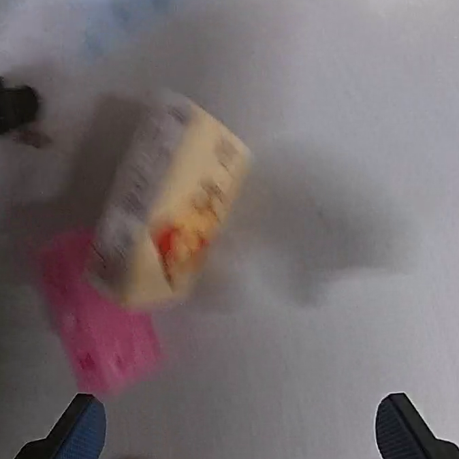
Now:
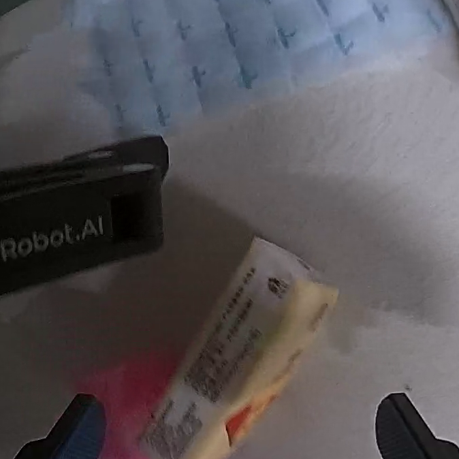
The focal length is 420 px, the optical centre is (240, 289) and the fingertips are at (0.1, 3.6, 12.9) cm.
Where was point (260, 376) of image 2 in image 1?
[178, 194]
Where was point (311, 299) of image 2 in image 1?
[211, 129]
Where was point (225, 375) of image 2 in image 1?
[146, 193]
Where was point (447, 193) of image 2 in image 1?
[334, 73]
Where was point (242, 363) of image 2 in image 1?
[160, 183]
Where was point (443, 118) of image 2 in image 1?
[321, 11]
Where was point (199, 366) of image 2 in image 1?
[125, 189]
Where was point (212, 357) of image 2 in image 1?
[135, 181]
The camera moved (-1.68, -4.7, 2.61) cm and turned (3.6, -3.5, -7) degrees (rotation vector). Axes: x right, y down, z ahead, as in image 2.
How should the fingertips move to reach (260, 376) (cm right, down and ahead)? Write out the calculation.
In image 1: (178, 194)
Lens distortion: small
With the camera's turn undone = (178, 194) rotated by (-3.6, 3.5, 7) degrees = (215, 217)
Disparity in y = 217 - 376 = -159 px
Pixels from centre = 217 - 289 = -72 px
Depth = (focal length * move down - pixels from centre * move ahead) / disparity = (420 * (-4.7) - (-72) * 2.61) / (-159) = (-1974 - (-187.92)) / (-159) = -1786.08 / (-159) = 11.2 cm
Right of the camera = (x - centre x) * depth / focal length = (260 - 240) * 11.2 / 420 = 0.5 cm
Down from the camera = (y - centre y) * depth / focal length = (376 - 289) * 11.2 / 420 = 2.3 cm
Offset = (right, down, depth) - fingertips = (0.5, 2.3, 11.2) - (0.1, 3.6, 12.9) = (0.4, -1.3, -1.7) cm
If I closed now, would that point be between the fingertips? maybe
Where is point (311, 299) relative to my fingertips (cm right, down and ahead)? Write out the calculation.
In image 1: (211, 129)
Lens distortion: small
With the camera's turn undone = (211, 129) rotated by (-3.6, 3.5, 7) degrees = (255, 158)
Disparity in y = 158 - 299 = -141 px
Pixels from centre = 158 - 289 = -131 px
Depth = (focal length * move down - pixels from centre * move ahead) / disparity = (420 * (-4.7) - (-131) * 2.61) / (-141) = (-1974 - (-341.91)) / (-141) = -1632.09 / (-141) = 11.6 cm
Right of the camera = (x - centre x) * depth / focal length = (311 - 240) * 11.6 / 420 = 2.0 cm
Down from the camera = (y - centre y) * depth / focal length = (299 - 289) * 11.6 / 420 = 0.3 cm
Offset = (right, down, depth) - fingertips = (2.0, 0.3, 11.6) - (0.1, 3.6, 12.9) = (1.9, -3.3, -1.3) cm
If I closed now, would that point be between the fingertips? no
